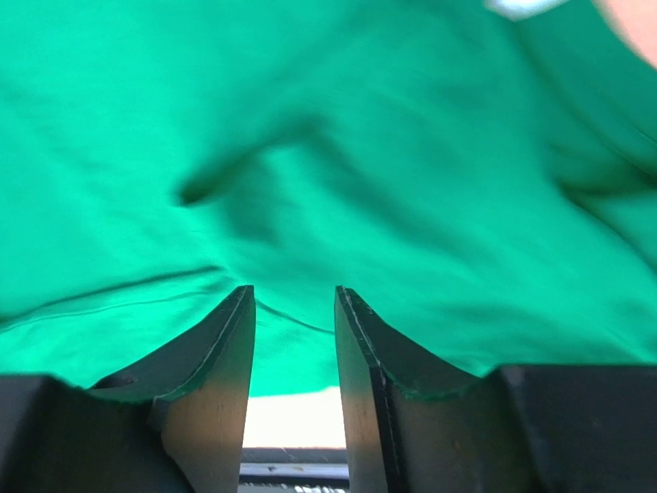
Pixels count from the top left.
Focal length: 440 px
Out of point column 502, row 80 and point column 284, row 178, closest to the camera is point column 502, row 80.
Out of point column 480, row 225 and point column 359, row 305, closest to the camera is point column 359, row 305.
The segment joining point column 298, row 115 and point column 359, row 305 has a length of 11.3 cm.
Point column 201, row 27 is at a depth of 19.7 cm.
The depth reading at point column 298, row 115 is 20.2 cm.
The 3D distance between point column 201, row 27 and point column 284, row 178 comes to 7.9 cm.
